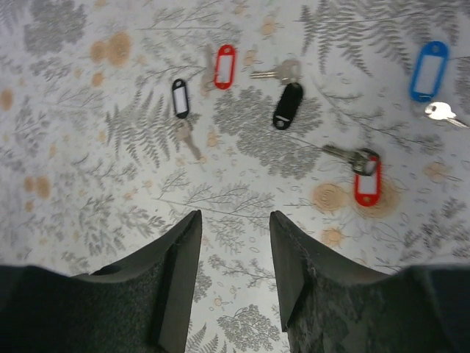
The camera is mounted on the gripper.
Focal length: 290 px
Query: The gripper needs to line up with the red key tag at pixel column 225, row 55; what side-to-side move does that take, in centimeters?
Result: 1.3 centimeters to the left.
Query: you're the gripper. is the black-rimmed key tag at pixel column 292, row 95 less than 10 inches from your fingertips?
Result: Yes.
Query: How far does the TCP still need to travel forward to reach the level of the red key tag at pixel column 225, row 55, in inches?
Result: 8.9 inches.
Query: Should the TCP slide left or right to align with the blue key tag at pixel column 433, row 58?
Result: Right.
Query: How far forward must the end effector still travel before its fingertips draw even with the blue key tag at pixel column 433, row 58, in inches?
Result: 5.7 inches.
